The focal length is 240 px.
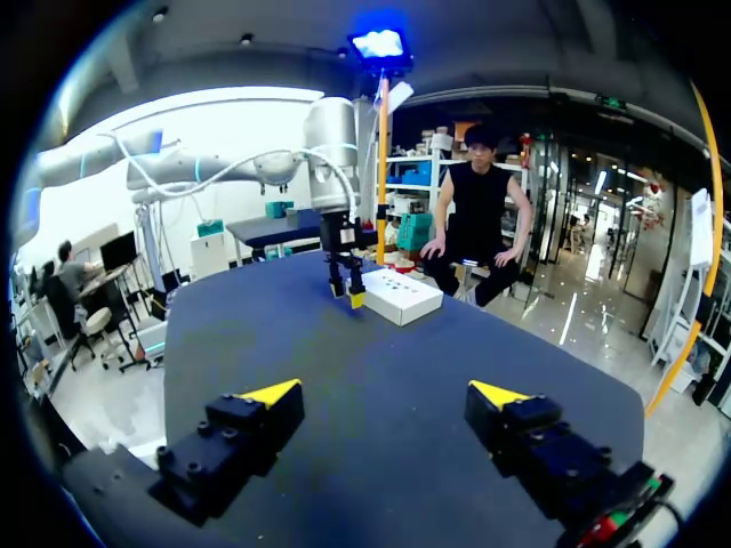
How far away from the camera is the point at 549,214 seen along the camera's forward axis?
2.11 meters

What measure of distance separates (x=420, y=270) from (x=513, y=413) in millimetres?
2724

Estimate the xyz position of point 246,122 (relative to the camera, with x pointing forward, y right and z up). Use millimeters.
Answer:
(2175, -1802, 2251)

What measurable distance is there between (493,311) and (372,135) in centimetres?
291.0

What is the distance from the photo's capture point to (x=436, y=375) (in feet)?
1.22

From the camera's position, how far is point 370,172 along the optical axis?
3481 mm

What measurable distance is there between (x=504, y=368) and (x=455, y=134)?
115.44 inches

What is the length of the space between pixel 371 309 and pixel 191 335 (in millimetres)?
442

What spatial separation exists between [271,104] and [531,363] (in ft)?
12.45

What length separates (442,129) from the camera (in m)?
2.57

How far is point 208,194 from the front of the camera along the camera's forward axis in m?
2.25

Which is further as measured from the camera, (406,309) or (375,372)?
(406,309)

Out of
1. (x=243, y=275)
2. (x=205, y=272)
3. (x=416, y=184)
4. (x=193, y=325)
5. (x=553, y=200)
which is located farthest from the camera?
(x=416, y=184)

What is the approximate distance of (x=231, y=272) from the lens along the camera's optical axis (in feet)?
2.50

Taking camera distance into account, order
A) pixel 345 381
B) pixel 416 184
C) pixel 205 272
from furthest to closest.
pixel 416 184
pixel 205 272
pixel 345 381

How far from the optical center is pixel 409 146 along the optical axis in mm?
3281

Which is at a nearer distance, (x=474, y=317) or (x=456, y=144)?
(x=474, y=317)

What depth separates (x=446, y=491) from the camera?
0.19m

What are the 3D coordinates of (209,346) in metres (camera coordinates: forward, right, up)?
(0.389, -0.355, -0.110)

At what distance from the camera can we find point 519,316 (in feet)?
6.63

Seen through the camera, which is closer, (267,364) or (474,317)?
(267,364)

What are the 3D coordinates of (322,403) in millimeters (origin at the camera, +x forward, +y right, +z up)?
(308, -85, -158)

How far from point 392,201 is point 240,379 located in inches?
129.07
